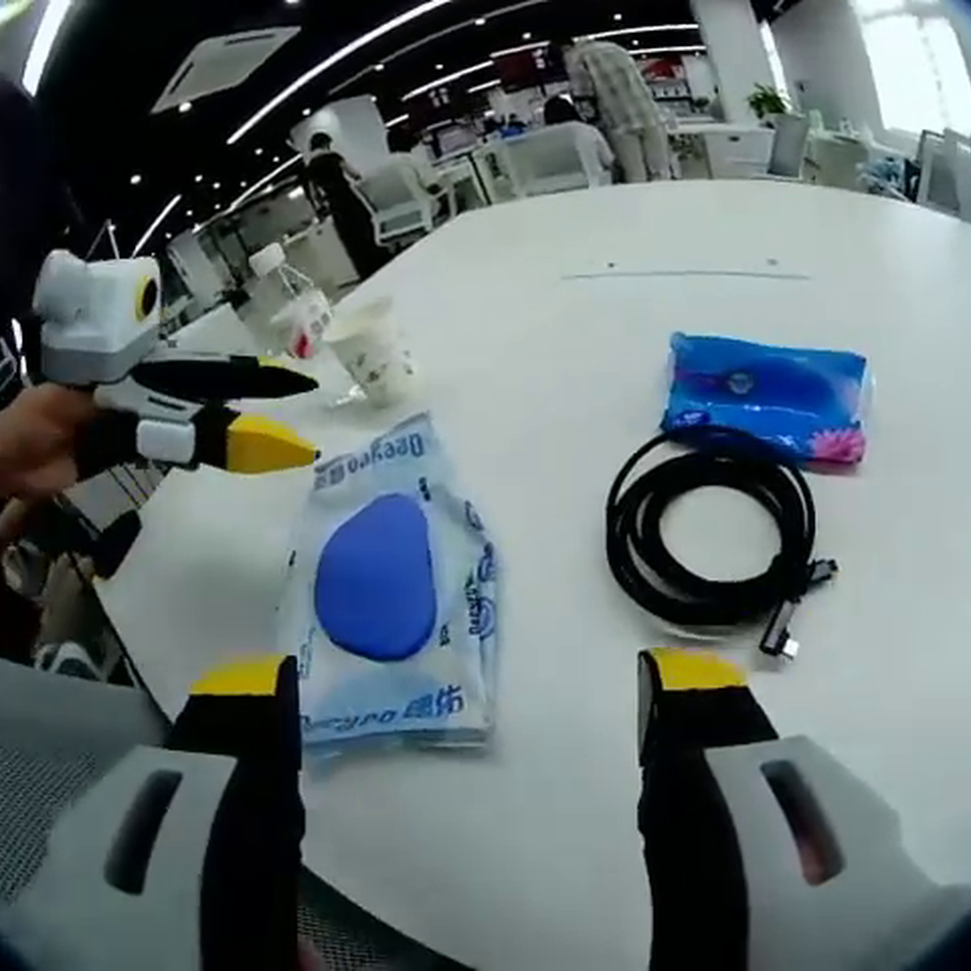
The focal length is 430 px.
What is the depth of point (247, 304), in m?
4.65
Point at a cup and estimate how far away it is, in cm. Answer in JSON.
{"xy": [363, 338], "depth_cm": 31.8}
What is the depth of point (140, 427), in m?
0.16
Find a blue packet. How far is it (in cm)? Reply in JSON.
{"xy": [793, 395], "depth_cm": 19.0}
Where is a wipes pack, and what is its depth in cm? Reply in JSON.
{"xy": [389, 595], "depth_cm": 21.4}
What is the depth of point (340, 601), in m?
0.22
